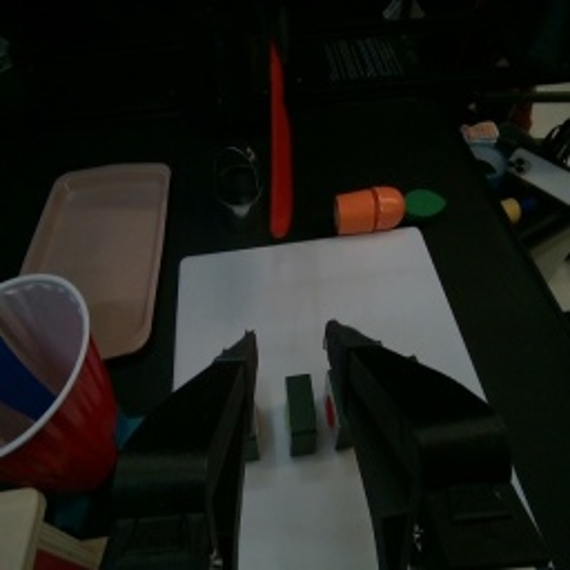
**Question:** Which is closest to the camera between point (332,74) and point (359,145)?
**Answer:** Of point (332,74) and point (359,145), the shallower in depth is point (359,145).

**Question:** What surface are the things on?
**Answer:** A black tabletop

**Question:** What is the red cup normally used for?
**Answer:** Holding drinks

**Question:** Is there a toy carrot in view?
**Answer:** Yes, there is an orange toy carrot with a green top.

**Question:** Does the white board at pixel (424,335) appear closer to the camera than the point at pixel (301,419) in this picture?
**Answer:** no

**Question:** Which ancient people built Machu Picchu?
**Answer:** The Inca

